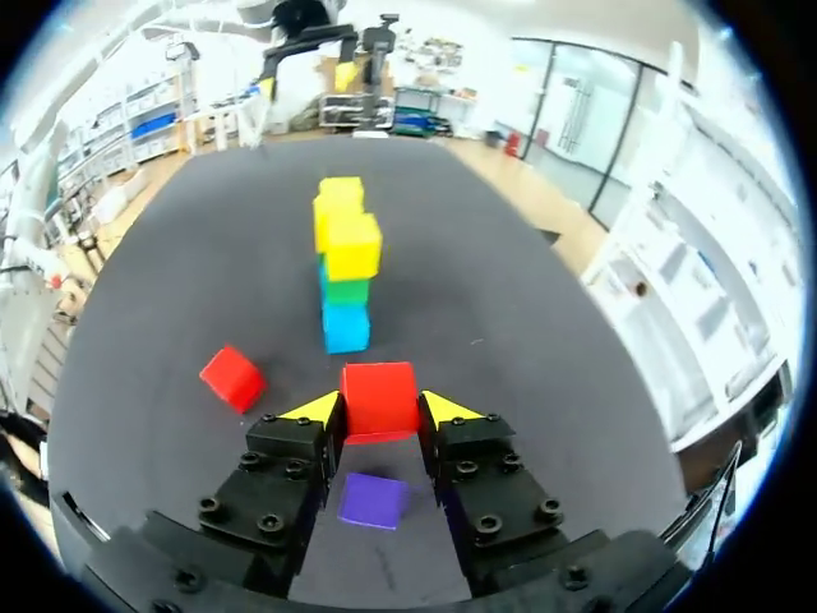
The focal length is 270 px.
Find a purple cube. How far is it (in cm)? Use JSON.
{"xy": [373, 503], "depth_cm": 10.8}
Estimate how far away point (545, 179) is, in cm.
319.4
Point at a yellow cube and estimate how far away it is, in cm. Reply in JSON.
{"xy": [355, 239], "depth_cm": 15.3}
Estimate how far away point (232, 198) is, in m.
0.342
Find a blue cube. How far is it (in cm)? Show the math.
Pixel: (345, 322)
Edges: (323, 327), (369, 327)
Size in the image = 369 - 323 = 46 px
Real size ~ 3.3 cm
Depth = focal length * real size / size in the image = 270 * 3.3 / 46 = 19.4 cm
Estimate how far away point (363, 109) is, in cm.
217.6
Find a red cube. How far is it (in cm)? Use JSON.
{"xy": [234, 377], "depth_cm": 14.3}
